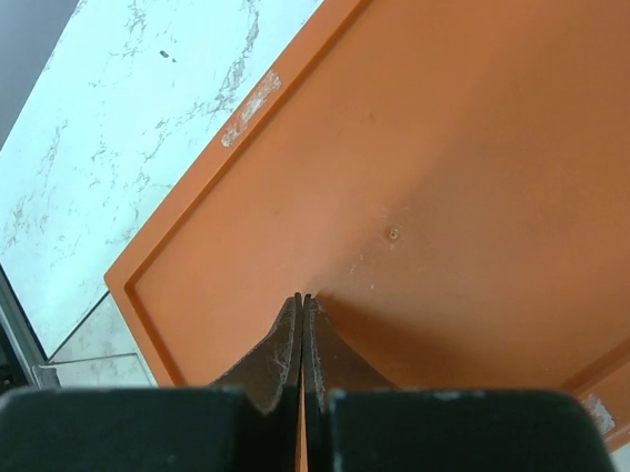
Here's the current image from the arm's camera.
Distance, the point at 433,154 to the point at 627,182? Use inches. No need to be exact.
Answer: 2
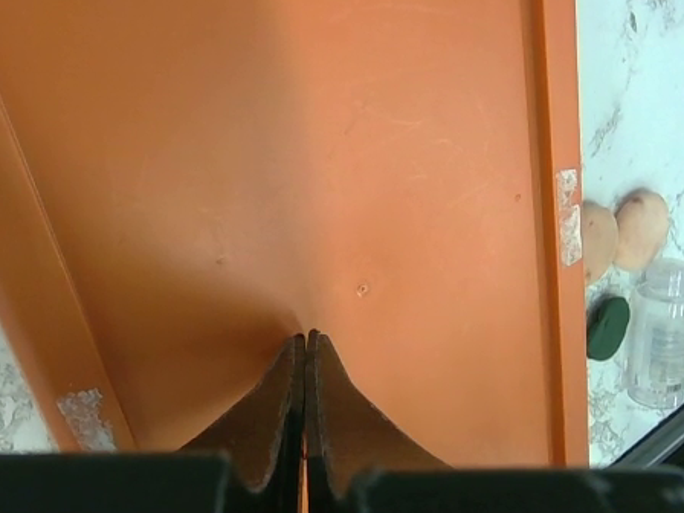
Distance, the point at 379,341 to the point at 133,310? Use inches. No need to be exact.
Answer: 3
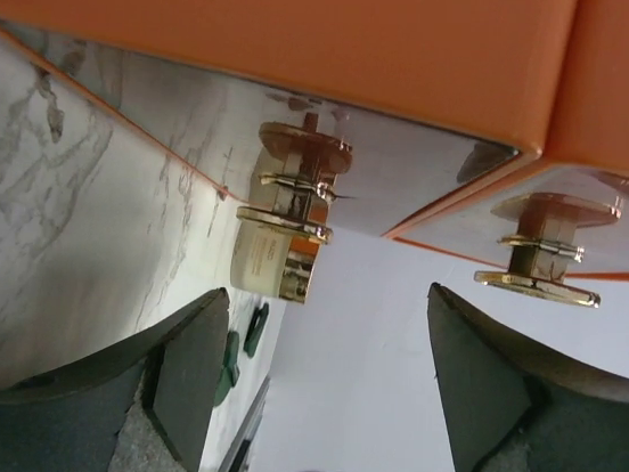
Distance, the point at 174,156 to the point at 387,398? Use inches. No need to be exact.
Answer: 30
